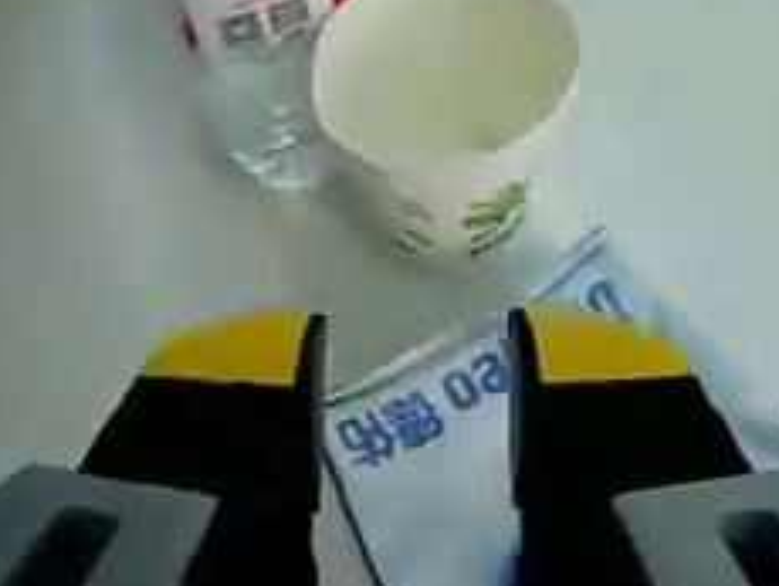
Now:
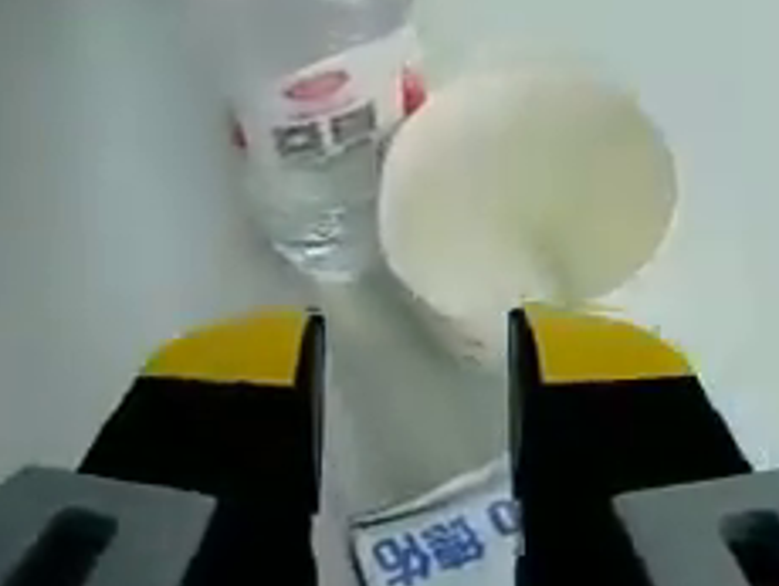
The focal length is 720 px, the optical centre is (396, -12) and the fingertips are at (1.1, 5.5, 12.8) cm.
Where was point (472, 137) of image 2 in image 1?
[394, 23]
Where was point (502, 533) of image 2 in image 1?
[460, 409]
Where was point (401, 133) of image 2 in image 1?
[331, 22]
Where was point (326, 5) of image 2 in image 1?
out of view
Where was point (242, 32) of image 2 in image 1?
out of view
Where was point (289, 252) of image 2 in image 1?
[250, 163]
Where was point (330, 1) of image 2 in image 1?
out of view
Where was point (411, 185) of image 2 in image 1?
[343, 68]
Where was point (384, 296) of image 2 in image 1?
[334, 198]
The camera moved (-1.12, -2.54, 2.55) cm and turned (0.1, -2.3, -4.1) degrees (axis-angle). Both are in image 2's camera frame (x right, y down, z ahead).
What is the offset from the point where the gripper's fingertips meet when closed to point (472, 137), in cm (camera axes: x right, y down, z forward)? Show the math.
In image 1: (394, 23)
Lens distortion: small
Corrected for the turn = (394, 23) rotated by (-0.1, 2.3, 4.1) degrees = (420, 25)
Parallax in y = 25 − 137 = -112 px
Pixels from centre = 25 − (-12) = 37 px
Depth = (focal length × move down − pixels from centre × move ahead) / parallax = (720 × (-2.54) − 37 × 2.55) / (-112) = (-1828.8 − 94.35) / (-112) = -1923.15 / (-112) = 17.2 cm
Right of the camera = (x − centre x) × depth / focal length = (472 − 396) × 17.2 / 720 = 1.8 cm
Down from the camera = (y − centre y) × depth / focal length = (137 − (-12)) × 17.2 / 720 = 3.6 cm
From the fingertips = (right, down, depth) − fingertips = (1.8, 3.6, 17.2) − (1.1, 5.5, 12.8) = (0.7, -1.9, 4.4) cm
Between the fingers? no
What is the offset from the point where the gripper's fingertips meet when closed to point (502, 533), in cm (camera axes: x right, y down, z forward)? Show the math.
In image 1: (460, 409)
Lens distortion: too large to triangulate
Estimated depth ≈ 14.2 cm
Right of the camera ≈ 2.7 cm
Down from the camera ≈ 13.8 cm
From the fingertips = (right, down, depth) − fingertips = (2.7, 13.8, 14.2) − (1.1, 5.5, 12.8) = (1.6, 8.3, 1.4) cm
Between the fingers? no
